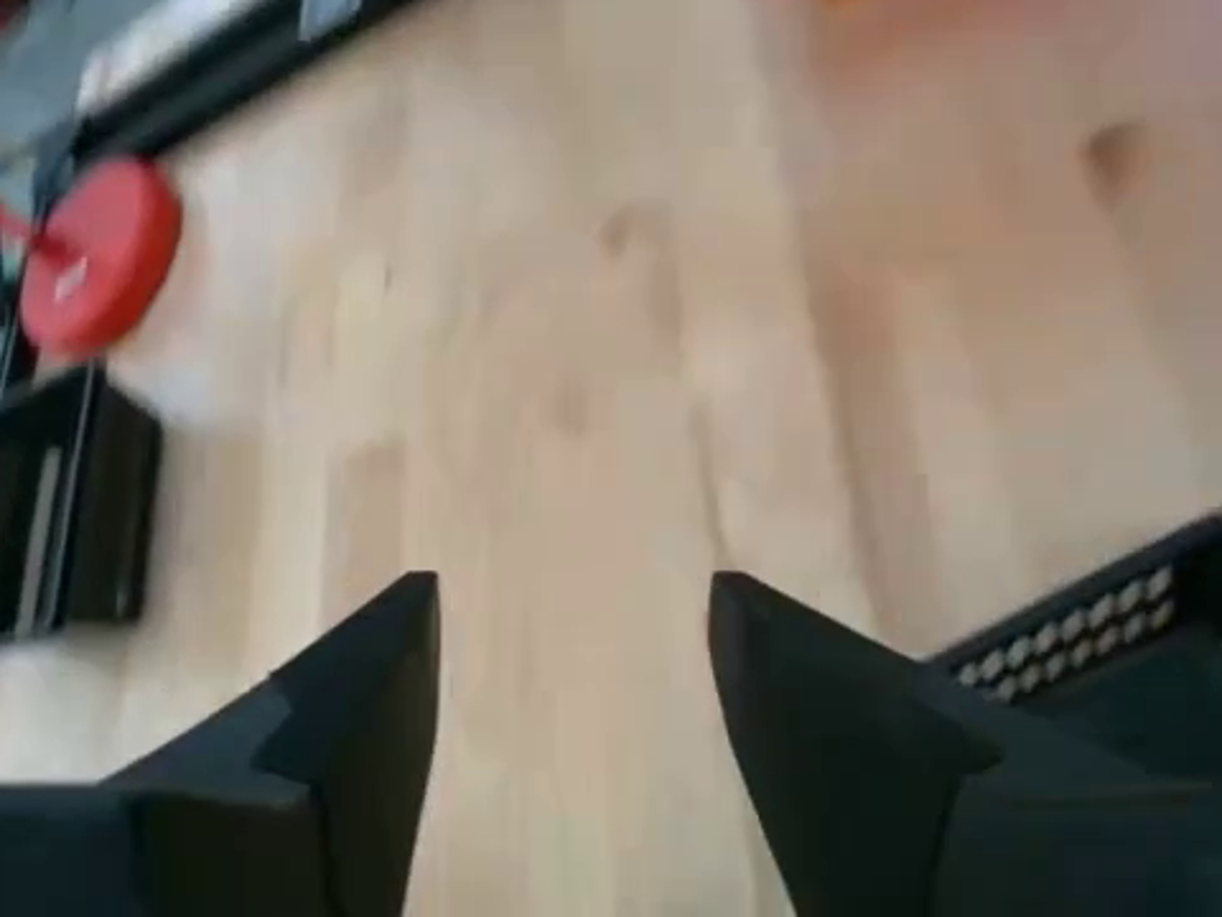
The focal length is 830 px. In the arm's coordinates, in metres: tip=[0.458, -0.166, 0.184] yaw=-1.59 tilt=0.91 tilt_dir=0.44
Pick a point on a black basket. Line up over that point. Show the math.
Black basket: pixel (1151, 658)
Where the gripper would land: (829, 747)
Error right in the image ≈ 0.087 m
Error up in the image ≈ 0.018 m
Image right, in the arm's axes = (cos(yaw), sin(yaw)) = (cos(-1.59), sin(-1.59)) = (-0.019, -1.000)
Image up, in the arm's axes = (-sin(yaw), cos(yaw)) = (1.000, -0.019)
Move = error right × image right + error up × image up = 0.087 × (-0.019, -1.000) + 0.018 × (1.000, -0.019) = (0.016, -0.087) m
Goal = tip + move = (0.458, -0.166) + (0.016, -0.087) = (0.474, -0.253) m
Distance to move = √(0.016² + (-0.087)²) = 0.088 m
Lined up to begin with (within 0.02 m)? 0.088 ≥ 0.02, so no
